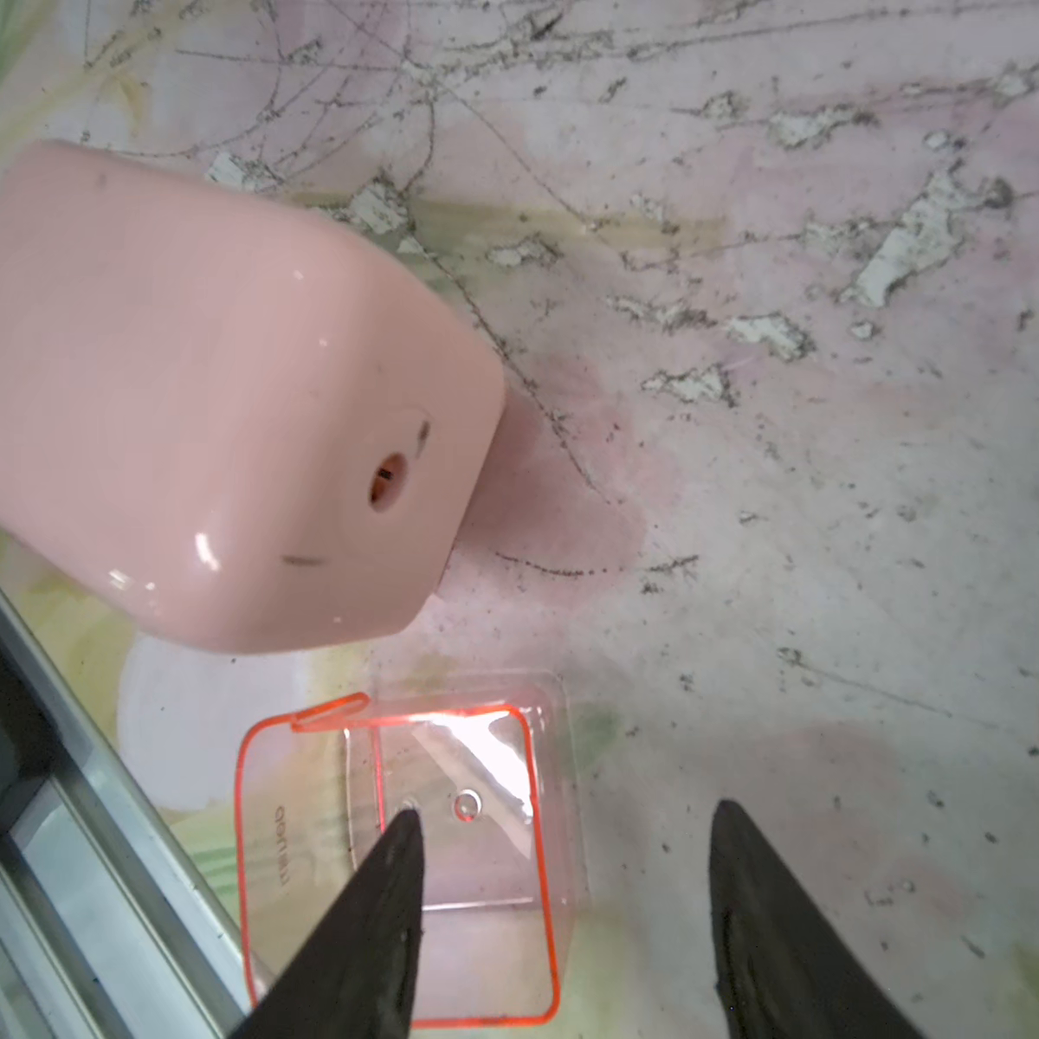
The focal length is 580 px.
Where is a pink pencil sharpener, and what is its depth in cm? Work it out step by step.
Position in the image: (204, 396)
Opposite edges: (128, 614), (282, 203)
Apparent span = √((282 − 128)² + (614 − 203)²) = 439 px
True span ≈ 5.0 cm
Distance from the camera = focal length × true span / apparent span = 580 × 5.0 / 439 = 6.6 cm
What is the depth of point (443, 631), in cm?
14.2
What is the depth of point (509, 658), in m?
0.14
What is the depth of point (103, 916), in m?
0.16
